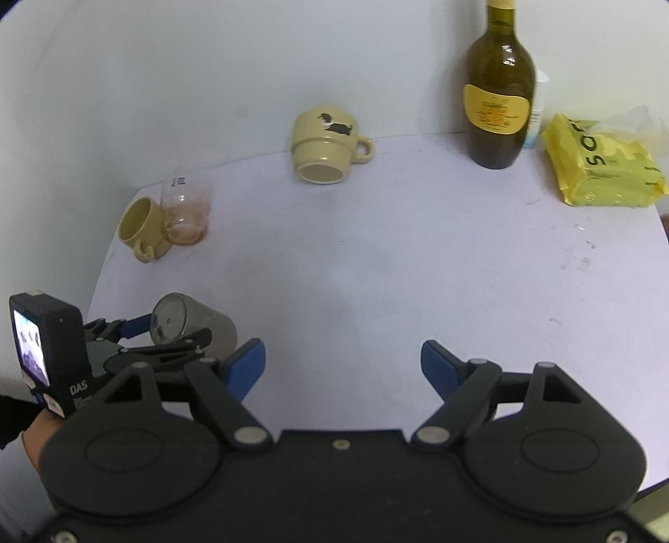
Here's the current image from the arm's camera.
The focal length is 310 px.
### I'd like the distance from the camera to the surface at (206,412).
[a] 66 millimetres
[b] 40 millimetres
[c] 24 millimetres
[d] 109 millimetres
a

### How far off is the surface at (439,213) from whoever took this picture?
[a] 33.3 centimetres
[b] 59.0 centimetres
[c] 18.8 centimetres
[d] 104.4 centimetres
a

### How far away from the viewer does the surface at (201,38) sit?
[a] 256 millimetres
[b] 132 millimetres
a

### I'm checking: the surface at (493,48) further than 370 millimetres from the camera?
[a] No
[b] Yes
a

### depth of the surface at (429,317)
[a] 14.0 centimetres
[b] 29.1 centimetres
b

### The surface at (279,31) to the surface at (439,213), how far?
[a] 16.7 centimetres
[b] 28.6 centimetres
b

